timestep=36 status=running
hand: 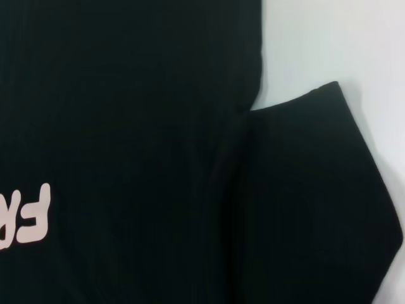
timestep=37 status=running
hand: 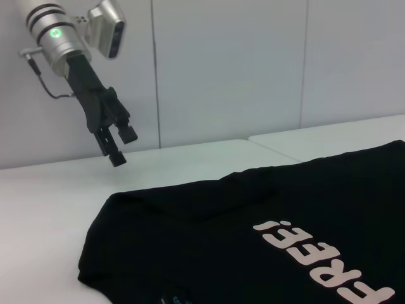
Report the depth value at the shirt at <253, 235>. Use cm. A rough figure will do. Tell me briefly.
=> That's 46 centimeters.
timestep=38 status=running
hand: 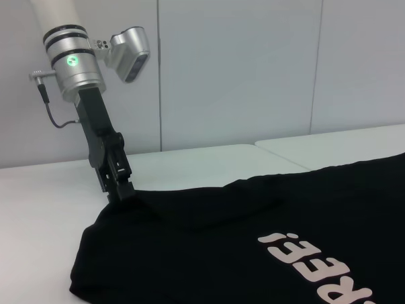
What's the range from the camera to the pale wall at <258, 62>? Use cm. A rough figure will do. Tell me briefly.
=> Roughly 90 centimeters.
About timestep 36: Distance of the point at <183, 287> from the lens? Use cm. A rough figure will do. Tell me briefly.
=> The depth is 23 centimeters.
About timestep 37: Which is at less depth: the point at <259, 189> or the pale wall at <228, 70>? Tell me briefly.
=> The point at <259, 189> is nearer.
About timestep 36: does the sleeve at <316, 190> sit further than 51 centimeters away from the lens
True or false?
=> false
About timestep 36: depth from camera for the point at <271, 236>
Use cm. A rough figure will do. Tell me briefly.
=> Somewhere near 22 centimeters.
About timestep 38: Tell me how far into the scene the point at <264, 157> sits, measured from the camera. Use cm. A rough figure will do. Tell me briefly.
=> 81 centimeters.
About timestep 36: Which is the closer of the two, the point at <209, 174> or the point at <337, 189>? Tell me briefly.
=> The point at <337, 189> is closest.
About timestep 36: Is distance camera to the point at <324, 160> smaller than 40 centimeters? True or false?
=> true
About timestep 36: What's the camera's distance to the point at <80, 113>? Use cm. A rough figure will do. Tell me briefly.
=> It's about 33 centimeters away.
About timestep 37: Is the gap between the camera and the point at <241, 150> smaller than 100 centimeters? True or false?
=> true
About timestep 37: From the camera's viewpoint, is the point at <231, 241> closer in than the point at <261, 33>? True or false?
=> true
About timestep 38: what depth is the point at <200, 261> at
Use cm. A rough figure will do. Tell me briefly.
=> 43 centimeters from the camera.
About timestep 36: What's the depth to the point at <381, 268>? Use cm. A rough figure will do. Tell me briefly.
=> Somewhere near 19 centimeters.
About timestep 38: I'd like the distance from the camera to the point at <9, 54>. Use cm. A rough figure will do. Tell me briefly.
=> Its depth is about 70 centimeters.
